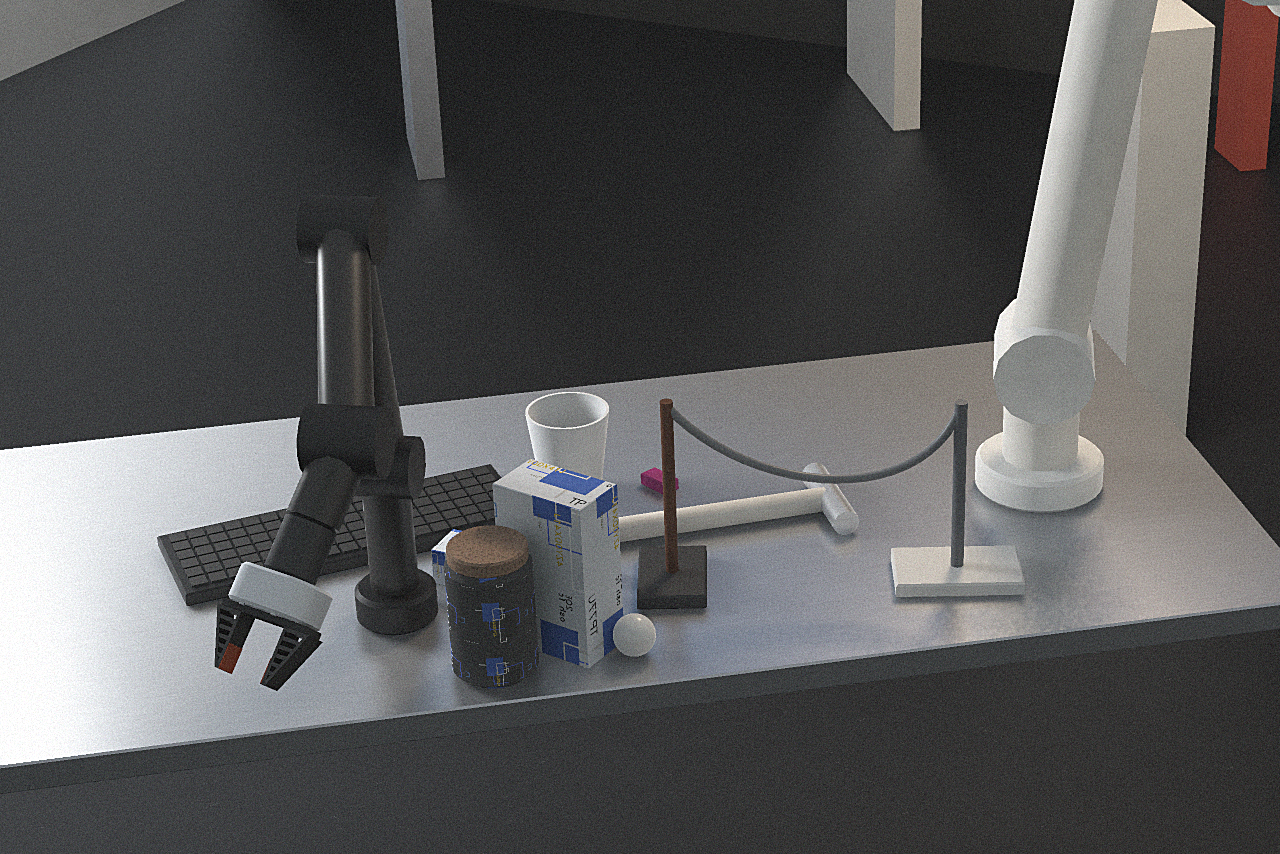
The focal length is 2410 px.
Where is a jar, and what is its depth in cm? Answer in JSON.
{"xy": [491, 606], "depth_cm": 214.5}
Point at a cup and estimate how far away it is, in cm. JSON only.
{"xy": [569, 431], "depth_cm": 243.5}
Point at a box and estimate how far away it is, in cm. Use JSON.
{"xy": [567, 555], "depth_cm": 217.0}
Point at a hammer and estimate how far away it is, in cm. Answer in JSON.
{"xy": [751, 511], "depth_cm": 243.2}
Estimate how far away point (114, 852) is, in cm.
300.4
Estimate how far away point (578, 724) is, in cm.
322.0
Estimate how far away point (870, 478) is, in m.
2.284
